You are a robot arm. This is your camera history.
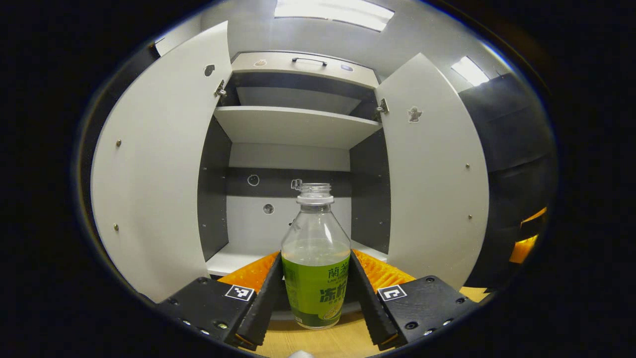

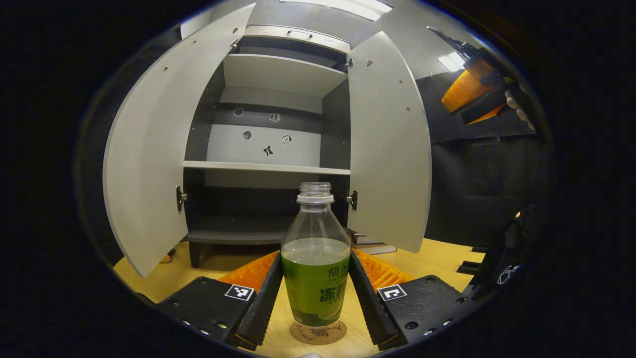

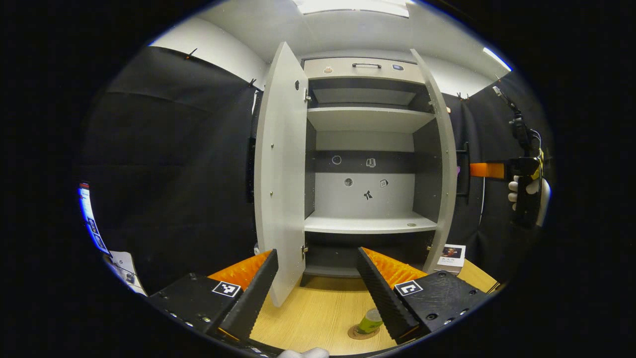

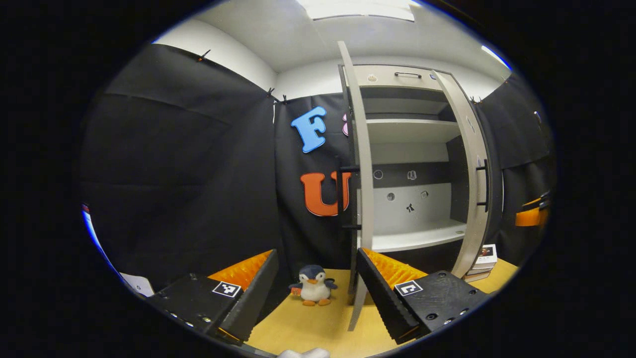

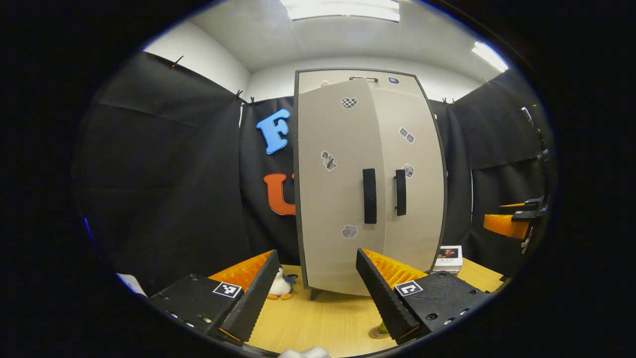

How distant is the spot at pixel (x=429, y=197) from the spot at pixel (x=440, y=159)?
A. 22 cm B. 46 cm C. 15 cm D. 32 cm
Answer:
C
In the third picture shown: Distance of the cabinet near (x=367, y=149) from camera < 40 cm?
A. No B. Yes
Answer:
A
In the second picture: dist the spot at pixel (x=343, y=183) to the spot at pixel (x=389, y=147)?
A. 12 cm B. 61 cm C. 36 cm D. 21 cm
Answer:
D
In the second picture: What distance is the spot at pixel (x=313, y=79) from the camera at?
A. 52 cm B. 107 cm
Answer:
A
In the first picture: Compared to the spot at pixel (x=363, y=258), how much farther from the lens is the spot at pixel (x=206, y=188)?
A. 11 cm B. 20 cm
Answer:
B
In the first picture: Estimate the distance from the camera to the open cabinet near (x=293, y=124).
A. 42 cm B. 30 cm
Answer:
A
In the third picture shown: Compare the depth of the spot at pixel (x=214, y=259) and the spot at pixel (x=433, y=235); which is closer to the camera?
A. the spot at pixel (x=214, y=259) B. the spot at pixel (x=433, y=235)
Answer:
B
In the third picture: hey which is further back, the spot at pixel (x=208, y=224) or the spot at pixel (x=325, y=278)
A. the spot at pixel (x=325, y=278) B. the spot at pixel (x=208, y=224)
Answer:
B
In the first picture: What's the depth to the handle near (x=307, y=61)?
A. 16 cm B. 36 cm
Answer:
B
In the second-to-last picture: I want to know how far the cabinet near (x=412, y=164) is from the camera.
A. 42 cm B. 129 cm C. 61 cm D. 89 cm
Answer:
C
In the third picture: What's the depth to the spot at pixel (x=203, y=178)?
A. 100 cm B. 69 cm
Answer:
B
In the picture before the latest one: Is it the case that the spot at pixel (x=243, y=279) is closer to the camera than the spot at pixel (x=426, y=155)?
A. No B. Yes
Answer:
B
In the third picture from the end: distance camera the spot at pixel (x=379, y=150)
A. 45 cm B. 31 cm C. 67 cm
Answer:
C
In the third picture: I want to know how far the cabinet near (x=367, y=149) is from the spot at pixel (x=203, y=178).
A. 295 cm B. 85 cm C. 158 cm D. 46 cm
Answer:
B
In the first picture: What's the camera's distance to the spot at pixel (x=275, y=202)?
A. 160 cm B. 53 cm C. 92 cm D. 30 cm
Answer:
B
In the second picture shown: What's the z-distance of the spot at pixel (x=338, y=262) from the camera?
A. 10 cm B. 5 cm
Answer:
A
